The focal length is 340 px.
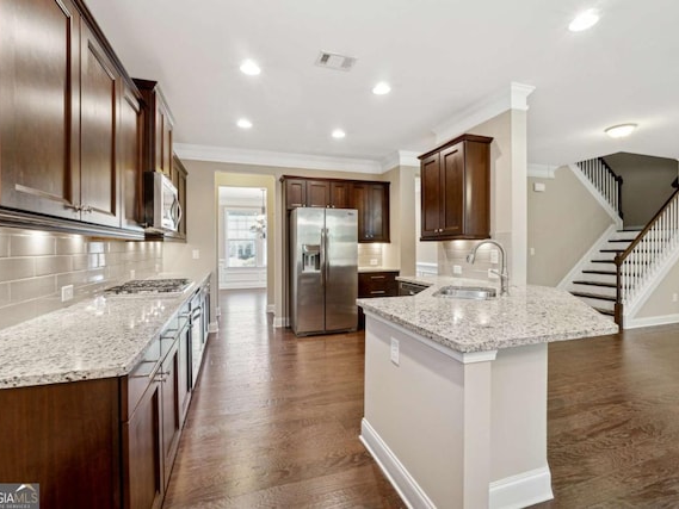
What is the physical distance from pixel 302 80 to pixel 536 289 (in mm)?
2649

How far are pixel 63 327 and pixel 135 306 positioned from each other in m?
0.50

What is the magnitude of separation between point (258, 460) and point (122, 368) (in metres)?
1.29

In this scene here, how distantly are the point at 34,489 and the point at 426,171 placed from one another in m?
3.89

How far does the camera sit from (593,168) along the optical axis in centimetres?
676

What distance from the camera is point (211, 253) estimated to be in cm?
507

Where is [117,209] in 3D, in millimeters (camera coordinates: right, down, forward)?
(-1272, -260, 1997)

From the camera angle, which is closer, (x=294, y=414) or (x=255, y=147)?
(x=294, y=414)

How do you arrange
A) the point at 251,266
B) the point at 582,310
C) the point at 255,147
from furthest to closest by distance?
the point at 251,266 → the point at 255,147 → the point at 582,310

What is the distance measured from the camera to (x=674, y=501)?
166 centimetres

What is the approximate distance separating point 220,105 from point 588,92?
355 cm

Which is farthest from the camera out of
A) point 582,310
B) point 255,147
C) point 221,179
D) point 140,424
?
point 221,179

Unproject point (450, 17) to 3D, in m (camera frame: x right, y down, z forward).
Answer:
(0.69, -1.48, 2.13)

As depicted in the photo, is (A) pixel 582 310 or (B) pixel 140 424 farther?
(A) pixel 582 310

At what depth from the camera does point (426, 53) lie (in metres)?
2.53

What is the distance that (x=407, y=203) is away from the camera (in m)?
5.37

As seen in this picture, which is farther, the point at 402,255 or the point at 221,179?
the point at 221,179

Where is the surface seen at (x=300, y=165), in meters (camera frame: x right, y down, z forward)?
(-0.62, -1.42, 5.46)

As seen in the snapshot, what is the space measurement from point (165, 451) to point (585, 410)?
286 cm

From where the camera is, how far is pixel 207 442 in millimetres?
2205

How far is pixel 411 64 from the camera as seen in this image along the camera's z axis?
106 inches

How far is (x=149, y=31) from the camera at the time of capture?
2.30m

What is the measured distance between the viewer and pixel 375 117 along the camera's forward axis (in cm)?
382
